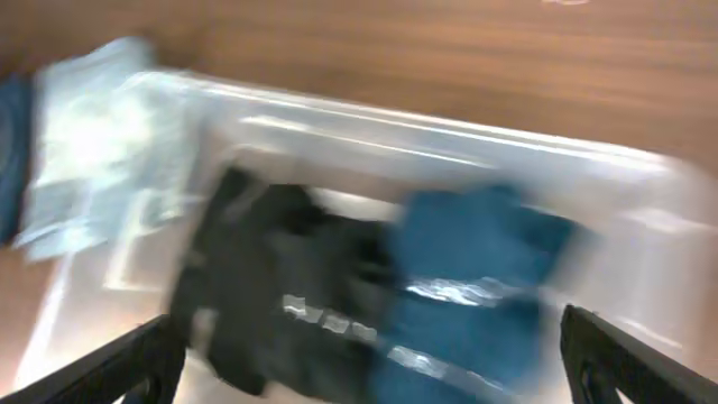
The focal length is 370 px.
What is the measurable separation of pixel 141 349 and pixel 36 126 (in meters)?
0.589

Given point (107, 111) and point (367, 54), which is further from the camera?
point (107, 111)

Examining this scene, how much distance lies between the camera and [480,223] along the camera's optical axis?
0.250 m

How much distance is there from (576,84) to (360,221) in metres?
0.230

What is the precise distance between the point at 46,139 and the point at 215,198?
1.043 feet

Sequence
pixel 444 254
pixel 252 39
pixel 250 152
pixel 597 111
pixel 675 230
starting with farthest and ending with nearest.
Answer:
1. pixel 252 39
2. pixel 250 152
3. pixel 597 111
4. pixel 675 230
5. pixel 444 254

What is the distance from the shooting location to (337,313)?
0.302 m

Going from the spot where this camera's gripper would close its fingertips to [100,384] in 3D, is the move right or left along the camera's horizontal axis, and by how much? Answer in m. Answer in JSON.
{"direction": "left", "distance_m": 0.046}

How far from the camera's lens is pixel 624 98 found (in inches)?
12.30

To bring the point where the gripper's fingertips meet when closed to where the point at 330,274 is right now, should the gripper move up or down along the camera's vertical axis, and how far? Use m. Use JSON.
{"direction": "down", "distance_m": 0.025}

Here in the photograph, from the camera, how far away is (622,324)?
11.25 inches

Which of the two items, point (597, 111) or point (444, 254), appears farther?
point (597, 111)

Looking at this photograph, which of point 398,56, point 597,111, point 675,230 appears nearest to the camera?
point 675,230

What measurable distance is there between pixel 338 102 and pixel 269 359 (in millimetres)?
259

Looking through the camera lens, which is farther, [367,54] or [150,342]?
[367,54]

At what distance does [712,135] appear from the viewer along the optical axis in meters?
0.290

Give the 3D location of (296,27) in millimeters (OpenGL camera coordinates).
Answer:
(-69, 202, -422)

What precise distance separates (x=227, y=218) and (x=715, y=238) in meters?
0.397

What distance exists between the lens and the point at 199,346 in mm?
332

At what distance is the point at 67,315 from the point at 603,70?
644 millimetres

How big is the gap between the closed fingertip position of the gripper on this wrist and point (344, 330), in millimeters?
217

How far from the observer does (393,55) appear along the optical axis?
38.1cm

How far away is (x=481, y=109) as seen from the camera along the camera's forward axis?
345 mm

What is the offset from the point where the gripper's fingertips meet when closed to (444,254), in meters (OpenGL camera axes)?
(0.064, -0.004, -0.168)

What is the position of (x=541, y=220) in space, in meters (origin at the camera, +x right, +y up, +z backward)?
(0.129, -0.014, -0.252)

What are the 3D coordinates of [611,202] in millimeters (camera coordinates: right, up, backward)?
(214, -2, -302)

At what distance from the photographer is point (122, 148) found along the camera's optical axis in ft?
1.362
